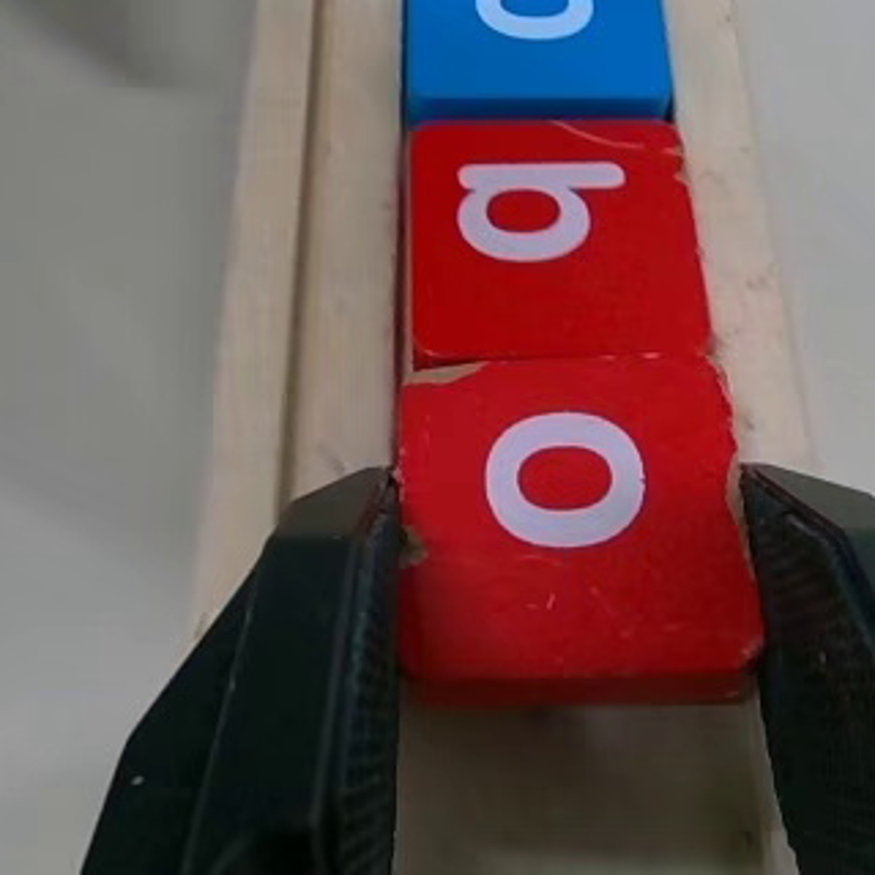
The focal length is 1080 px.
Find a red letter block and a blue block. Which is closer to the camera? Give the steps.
Red letter block: pixel (575, 572), depth: about 8.9 cm
Blue block: pixel (509, 39), depth: about 12.5 cm
Comparison: 8.9 < 12.5
Answer: red letter block
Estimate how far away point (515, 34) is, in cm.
12.5
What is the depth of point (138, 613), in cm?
10.1
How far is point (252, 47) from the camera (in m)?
0.132
